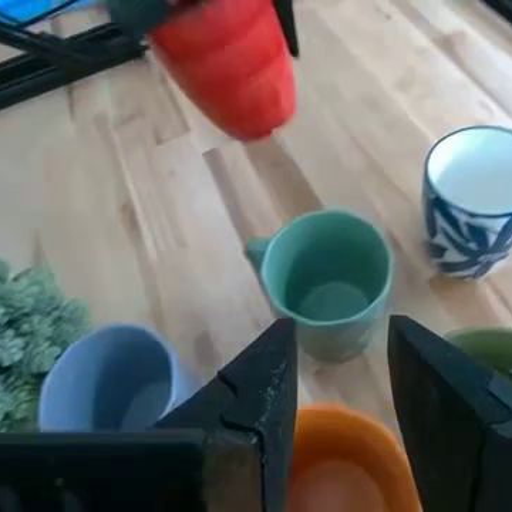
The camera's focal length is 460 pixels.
axial distance tip to the orange mug at column 352, row 475	5 inches
finger alignment to the orange mug at column 352, row 475	1 inch right and 7 inches down
wrist cam up-down from the gripper's centerline to the green mug at column 507, row 349	3 inches down
the green mug at column 507, row 349 left/right from fingers	4 inches right
